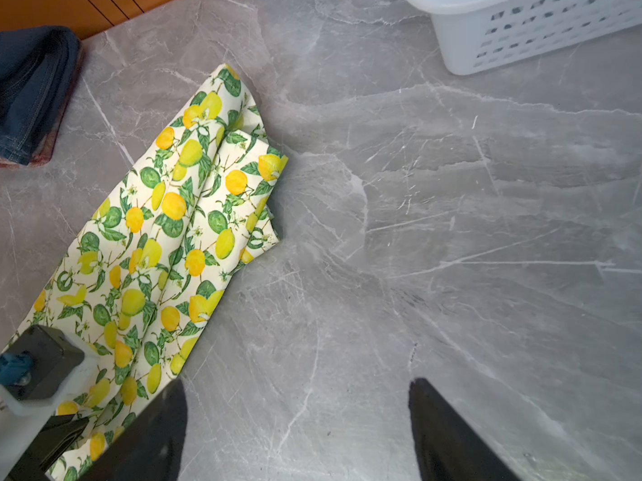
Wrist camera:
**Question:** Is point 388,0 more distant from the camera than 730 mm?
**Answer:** No.

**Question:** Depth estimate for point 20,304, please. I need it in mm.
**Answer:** Maybe 369 mm.

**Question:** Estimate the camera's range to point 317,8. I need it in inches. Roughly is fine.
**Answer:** 13 in.

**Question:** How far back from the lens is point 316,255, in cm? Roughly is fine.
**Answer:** Looks like 27 cm.

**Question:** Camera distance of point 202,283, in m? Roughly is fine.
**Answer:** It's about 0.27 m away.

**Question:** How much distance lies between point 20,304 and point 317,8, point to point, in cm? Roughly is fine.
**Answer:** About 51 cm.

